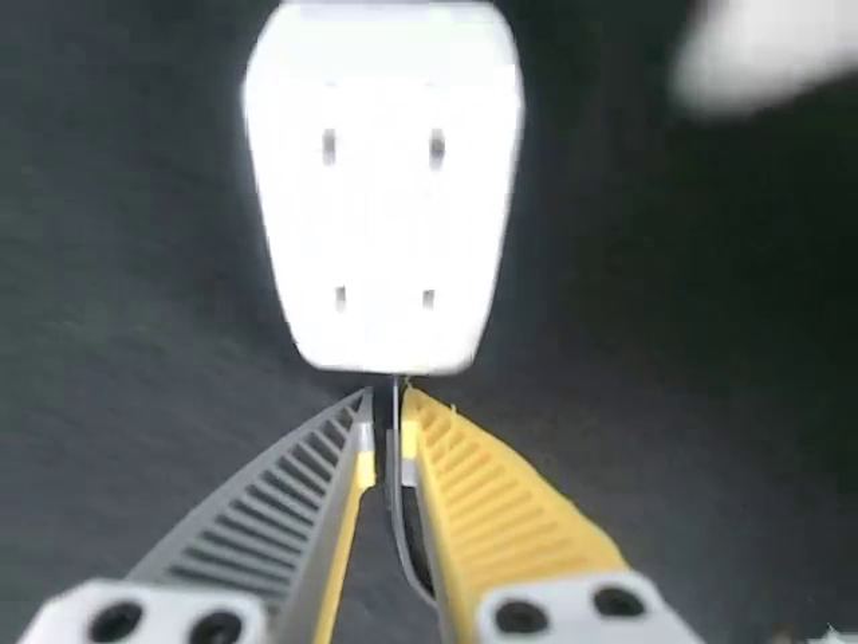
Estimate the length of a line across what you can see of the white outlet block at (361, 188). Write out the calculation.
Real size ≈ 3.2 cm
Opposite edges: (258, 188), (511, 188)
Apparent size = 511 - 258 = 253 px
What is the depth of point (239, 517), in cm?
9.0
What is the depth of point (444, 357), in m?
0.095
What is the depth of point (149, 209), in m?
0.093
